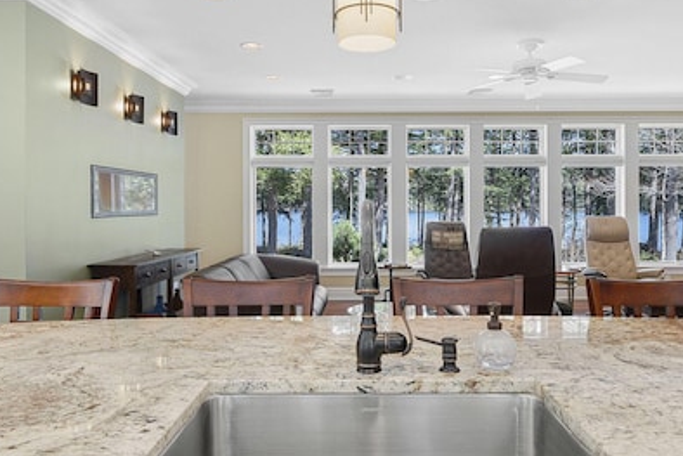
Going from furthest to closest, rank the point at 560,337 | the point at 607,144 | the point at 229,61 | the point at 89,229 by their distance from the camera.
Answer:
the point at 607,144 → the point at 229,61 → the point at 89,229 → the point at 560,337

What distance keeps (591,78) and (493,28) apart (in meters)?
1.17

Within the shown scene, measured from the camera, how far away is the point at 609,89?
6.61 meters

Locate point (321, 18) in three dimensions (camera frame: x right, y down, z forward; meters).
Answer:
(-0.14, -1.48, 4.05)

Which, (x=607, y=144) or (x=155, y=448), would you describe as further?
(x=607, y=144)

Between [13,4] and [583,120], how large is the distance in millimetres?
6340

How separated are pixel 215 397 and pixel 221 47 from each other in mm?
4188

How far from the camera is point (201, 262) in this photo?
7.63 m

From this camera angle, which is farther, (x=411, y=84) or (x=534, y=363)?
(x=411, y=84)

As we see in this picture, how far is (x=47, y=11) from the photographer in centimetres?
358

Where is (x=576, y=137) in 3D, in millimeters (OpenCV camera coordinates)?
(3069, -1178, 7409)

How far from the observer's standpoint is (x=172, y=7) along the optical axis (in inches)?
153

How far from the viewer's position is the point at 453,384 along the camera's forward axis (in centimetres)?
121

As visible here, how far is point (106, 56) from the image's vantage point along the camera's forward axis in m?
4.46

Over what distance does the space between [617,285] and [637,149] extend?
6.26 meters

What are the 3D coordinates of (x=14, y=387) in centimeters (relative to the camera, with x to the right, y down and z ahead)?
(-64, 31, 122)

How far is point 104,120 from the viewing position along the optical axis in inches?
176

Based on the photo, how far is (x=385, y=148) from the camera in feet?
24.7

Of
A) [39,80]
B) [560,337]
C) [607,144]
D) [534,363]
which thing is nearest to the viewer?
[534,363]

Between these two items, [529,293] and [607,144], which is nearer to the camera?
[529,293]

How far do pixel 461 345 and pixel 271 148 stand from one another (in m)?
6.43

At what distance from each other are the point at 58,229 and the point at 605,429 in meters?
3.63

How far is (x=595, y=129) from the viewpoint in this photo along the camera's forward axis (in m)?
7.38
